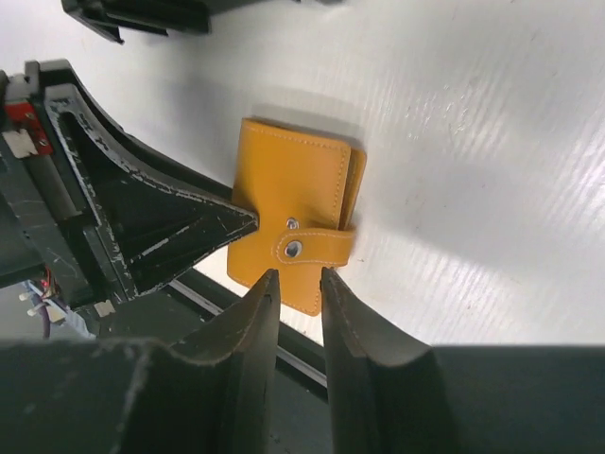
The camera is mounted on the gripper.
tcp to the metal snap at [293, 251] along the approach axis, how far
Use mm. 43 millimeters
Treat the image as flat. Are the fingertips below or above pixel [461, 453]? above
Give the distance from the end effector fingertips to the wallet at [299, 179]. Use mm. 76 millimeters
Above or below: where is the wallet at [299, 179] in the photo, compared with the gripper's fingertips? above
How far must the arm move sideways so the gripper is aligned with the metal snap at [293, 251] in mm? left: 3 millimeters
